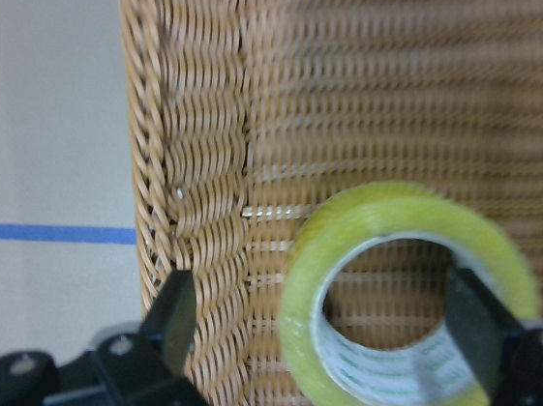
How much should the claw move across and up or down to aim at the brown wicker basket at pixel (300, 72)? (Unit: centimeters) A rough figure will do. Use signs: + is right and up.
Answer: (-1, +7)
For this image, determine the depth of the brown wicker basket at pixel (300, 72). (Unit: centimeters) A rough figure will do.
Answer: 24
